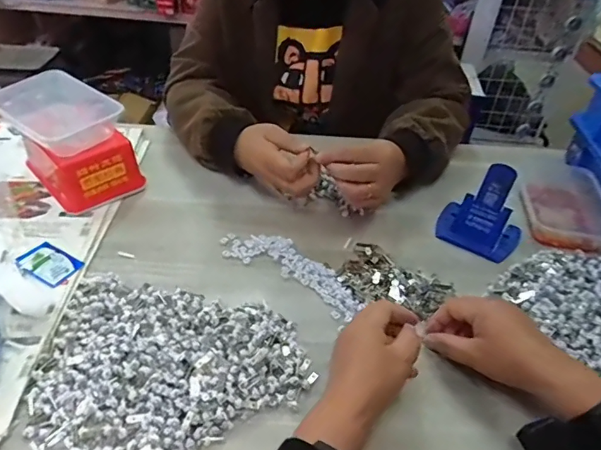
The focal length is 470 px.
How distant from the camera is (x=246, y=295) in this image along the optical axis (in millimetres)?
530

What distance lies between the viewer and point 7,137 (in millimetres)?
725

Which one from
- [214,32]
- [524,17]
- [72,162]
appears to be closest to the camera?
[72,162]

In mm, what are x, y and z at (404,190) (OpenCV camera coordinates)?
(148, -50, 686)

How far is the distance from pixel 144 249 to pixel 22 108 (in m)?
0.251

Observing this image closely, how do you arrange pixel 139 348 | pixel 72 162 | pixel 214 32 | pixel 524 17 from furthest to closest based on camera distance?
1. pixel 524 17
2. pixel 214 32
3. pixel 72 162
4. pixel 139 348

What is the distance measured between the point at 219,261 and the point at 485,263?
329 millimetres

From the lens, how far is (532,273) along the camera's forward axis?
1.889 ft

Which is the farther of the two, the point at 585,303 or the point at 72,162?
the point at 72,162

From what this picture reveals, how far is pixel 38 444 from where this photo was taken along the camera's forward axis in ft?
1.278

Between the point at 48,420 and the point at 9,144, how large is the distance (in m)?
0.492

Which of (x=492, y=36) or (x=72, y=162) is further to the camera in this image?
(x=492, y=36)

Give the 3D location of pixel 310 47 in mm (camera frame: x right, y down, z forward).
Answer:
(16, -301, 803)

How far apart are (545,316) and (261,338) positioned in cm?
30.0

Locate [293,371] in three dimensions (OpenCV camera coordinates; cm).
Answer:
(-0.7, 14.2, 45.7)

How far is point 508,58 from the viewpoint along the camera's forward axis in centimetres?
158.6

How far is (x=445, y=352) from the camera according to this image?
18.84 inches

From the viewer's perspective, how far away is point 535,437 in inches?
15.26

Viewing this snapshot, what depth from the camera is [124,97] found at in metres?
1.793

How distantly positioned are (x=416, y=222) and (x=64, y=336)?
44.7 cm

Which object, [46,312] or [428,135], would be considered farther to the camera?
[428,135]

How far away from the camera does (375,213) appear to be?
0.651m

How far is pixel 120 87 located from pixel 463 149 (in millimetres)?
1656
